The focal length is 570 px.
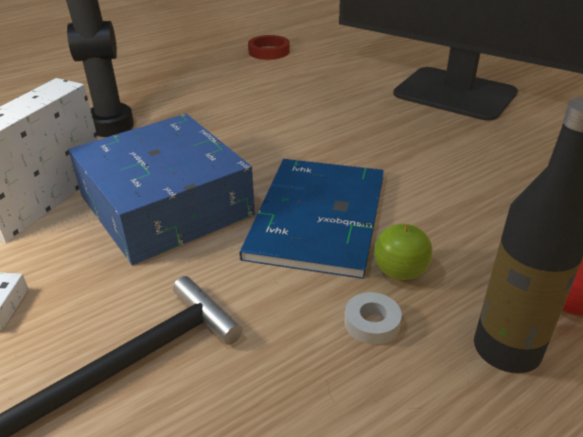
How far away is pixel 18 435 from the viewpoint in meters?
0.571

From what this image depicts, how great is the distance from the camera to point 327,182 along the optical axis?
2.965ft

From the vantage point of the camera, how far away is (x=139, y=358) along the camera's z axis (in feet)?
2.078

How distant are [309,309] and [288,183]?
0.258 m

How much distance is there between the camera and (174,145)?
2.820 feet

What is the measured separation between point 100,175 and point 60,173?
120 millimetres

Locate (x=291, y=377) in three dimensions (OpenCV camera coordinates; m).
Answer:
(-0.001, 0.174, 0.624)

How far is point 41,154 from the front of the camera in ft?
2.727

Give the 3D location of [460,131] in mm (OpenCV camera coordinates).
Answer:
(313, -160, 1062)

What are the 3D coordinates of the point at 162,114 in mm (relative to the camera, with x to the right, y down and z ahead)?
(-255, -205, 1130)

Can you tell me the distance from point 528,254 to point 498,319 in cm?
9.5

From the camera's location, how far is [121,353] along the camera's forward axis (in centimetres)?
62.2

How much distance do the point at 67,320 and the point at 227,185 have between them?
10.69 inches

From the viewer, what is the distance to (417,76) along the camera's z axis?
1.242m

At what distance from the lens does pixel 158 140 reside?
2.860ft

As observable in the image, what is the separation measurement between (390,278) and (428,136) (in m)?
0.396

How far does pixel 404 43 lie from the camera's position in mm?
1430

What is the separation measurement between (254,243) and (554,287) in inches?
15.14
